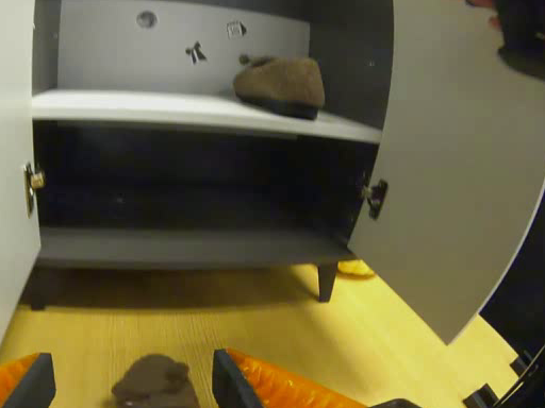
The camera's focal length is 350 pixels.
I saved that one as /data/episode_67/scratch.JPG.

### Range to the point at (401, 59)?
Looks like 42.3 centimeters.

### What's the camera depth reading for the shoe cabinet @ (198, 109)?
Looks like 36.7 centimeters.

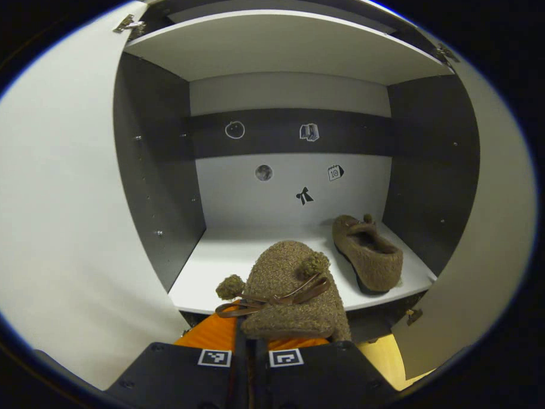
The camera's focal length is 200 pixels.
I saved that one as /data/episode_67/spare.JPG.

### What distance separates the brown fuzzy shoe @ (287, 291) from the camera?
About 11.0 centimeters.

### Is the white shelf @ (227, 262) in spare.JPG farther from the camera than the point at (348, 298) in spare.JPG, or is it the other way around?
Farther: the white shelf @ (227, 262) in spare.JPG

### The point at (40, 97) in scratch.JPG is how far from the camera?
Its depth is about 32.7 centimeters.

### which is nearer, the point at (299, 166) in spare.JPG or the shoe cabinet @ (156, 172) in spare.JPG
Going with the shoe cabinet @ (156, 172) in spare.JPG.

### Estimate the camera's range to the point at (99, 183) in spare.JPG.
11.9 centimeters, roughly.

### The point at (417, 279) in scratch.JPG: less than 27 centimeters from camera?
No

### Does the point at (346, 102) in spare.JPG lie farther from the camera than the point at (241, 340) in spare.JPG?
Yes

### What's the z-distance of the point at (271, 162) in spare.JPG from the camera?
42.4 centimeters from the camera.

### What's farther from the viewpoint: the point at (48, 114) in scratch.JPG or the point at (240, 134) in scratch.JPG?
The point at (240, 134) in scratch.JPG is more distant.

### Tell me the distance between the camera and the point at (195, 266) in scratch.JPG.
Close to 43.1 centimeters.

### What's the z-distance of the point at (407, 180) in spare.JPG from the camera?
I'd say 36.1 centimeters.

